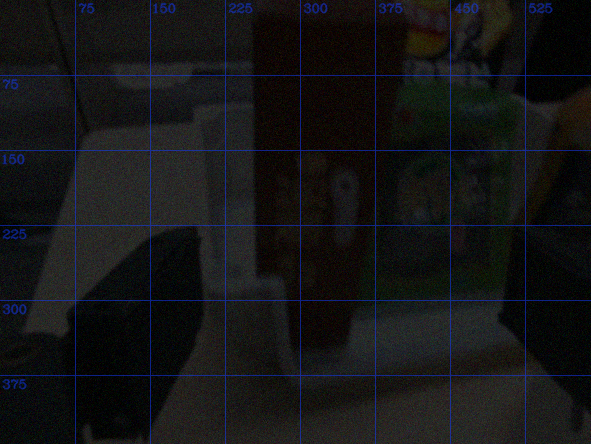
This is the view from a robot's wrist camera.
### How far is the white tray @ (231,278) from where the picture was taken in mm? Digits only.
193

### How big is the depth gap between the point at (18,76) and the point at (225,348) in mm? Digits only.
1803

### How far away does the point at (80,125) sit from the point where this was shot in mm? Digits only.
1524

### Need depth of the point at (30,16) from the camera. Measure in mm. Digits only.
1300

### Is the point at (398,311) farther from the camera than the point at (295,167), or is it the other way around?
point at (398,311)

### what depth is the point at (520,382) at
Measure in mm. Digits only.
241

